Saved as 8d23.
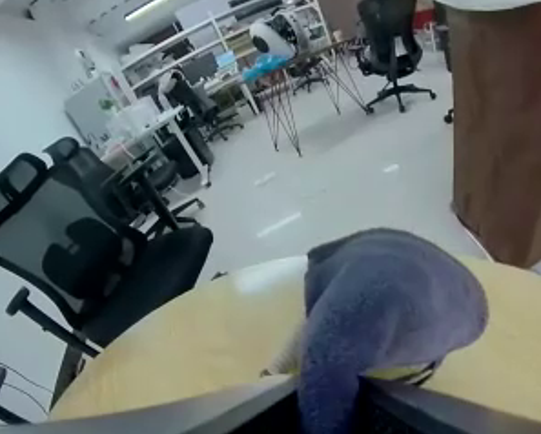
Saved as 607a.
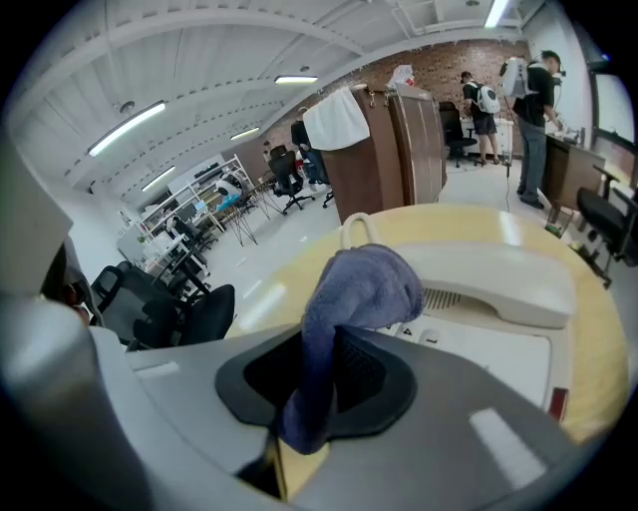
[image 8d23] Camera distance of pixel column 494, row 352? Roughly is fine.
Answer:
10cm
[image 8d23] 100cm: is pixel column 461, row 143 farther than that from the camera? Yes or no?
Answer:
No
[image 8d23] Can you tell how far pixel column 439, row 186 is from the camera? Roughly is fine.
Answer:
127cm
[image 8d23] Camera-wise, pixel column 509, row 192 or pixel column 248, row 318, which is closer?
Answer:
Pixel column 248, row 318
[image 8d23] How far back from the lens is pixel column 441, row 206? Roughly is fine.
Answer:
116cm
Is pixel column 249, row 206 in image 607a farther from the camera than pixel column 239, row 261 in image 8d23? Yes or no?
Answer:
Yes
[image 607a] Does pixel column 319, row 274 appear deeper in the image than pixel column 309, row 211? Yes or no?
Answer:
No
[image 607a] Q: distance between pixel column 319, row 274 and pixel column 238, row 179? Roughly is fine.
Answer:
257cm
